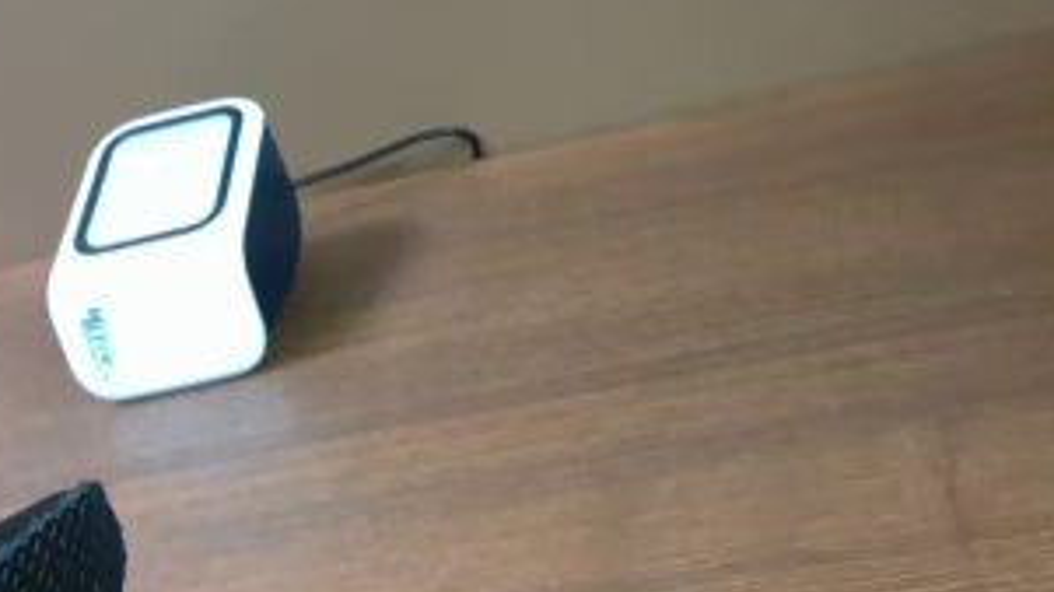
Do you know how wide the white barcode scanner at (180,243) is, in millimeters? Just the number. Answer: 111
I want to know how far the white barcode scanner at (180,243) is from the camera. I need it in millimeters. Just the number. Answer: 482
